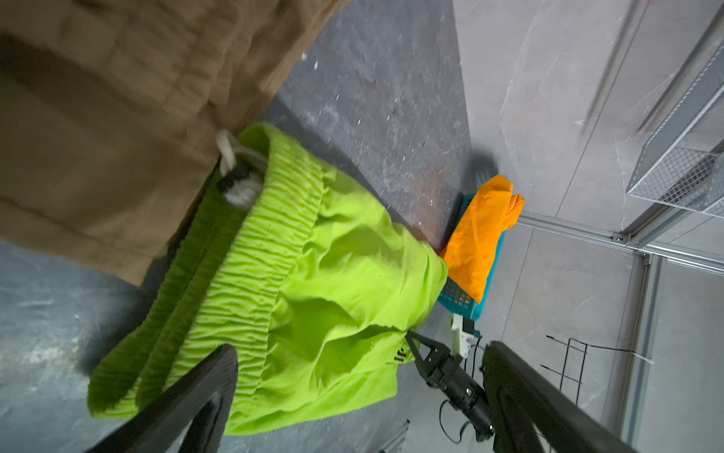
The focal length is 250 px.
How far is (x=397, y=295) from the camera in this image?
0.991 ft

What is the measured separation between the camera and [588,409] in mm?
665

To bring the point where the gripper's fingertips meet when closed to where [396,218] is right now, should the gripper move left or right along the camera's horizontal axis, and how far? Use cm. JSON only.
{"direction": "right", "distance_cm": 5.5}

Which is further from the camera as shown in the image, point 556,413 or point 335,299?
point 335,299

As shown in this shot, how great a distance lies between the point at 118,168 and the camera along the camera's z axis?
0.110m

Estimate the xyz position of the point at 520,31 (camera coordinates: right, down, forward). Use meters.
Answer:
(0.248, -0.268, 0.393)

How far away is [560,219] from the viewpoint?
0.815 m

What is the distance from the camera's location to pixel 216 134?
0.477ft

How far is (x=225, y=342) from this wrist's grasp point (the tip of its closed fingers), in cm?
8.0

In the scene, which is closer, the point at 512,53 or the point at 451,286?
the point at 512,53

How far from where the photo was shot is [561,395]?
6.4 cm

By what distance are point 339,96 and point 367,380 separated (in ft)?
1.347

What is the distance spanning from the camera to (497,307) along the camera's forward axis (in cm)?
84.1

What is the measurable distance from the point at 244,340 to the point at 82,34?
0.433 ft

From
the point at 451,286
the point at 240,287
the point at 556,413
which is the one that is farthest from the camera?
the point at 451,286

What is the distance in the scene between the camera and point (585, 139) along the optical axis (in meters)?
0.514

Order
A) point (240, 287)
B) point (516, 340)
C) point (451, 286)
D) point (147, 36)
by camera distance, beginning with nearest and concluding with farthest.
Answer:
point (147, 36) < point (240, 287) < point (451, 286) < point (516, 340)

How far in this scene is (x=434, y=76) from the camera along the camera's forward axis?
1.247 feet

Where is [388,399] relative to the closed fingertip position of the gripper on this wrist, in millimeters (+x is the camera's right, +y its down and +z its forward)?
(65, 345, 493)

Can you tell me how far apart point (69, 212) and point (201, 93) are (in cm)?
6.7

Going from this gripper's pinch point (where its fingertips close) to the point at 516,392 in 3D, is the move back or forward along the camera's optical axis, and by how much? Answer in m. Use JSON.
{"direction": "back", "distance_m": 0.019}

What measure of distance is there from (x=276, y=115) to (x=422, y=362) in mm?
495

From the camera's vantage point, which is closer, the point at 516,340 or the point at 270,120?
the point at 270,120

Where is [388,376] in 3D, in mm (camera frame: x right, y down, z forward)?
(56, 299, 507)

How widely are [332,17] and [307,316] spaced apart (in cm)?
22.5

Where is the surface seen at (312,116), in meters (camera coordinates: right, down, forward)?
(-0.041, -0.079, 0.216)

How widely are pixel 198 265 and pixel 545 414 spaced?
0.562ft
